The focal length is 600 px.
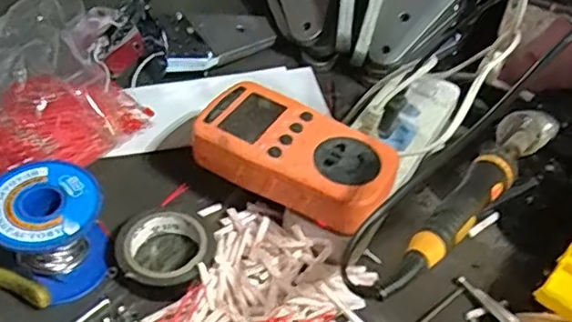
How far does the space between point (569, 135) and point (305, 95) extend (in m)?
0.22

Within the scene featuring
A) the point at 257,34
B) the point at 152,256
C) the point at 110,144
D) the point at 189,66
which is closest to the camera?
the point at 152,256

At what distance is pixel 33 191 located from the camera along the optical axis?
345mm

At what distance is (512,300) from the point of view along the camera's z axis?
0.39 m

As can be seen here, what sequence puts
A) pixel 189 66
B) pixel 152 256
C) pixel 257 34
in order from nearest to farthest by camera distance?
pixel 152 256 → pixel 189 66 → pixel 257 34

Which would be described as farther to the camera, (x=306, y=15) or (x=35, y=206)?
(x=306, y=15)

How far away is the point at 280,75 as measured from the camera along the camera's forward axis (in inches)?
20.34

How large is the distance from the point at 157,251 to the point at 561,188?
30.3 cm

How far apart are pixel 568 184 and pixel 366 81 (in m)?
0.18

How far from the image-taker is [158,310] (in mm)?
356

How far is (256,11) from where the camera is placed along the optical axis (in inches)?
22.94

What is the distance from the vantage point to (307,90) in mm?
513

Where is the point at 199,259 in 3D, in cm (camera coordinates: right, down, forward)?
(-5.3, 6.1, 36.6)

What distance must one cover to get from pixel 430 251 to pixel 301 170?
10.9cm

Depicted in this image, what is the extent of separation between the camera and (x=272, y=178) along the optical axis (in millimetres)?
371

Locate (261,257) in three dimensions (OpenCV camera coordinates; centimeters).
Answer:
(-1.6, 6.3, 38.7)

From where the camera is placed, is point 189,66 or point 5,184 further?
point 189,66

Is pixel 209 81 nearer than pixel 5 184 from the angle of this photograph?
No

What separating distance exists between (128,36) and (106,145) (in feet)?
0.36

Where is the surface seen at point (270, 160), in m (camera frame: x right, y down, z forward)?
(-0.009, 0.000, 0.370)

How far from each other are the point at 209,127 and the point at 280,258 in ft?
0.32

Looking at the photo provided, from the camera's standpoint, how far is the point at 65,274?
36.8cm

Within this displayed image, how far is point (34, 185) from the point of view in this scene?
0.35 m
